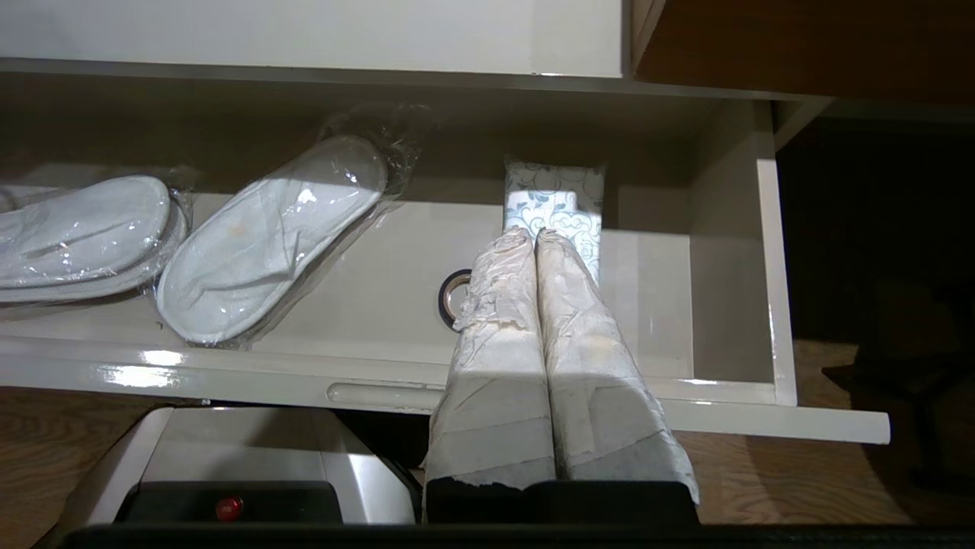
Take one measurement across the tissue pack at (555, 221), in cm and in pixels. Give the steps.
Physical span: about 9.9 cm
Endpoints: (503, 219), (601, 224)
Apparent span = sqrt((601 - 503)^2 + (224 - 219)^2) = 98 px
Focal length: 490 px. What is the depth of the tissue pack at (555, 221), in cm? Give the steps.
Distance = focal length * physical span / apparent span = 490 * 9.9 / 98 = 49.5 cm
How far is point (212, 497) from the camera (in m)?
0.598
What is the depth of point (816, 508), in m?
0.854
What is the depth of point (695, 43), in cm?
29.9
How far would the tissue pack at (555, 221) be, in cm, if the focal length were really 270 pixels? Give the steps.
Distance = focal length * physical span / apparent span = 270 * 9.9 / 98 = 27.3 cm
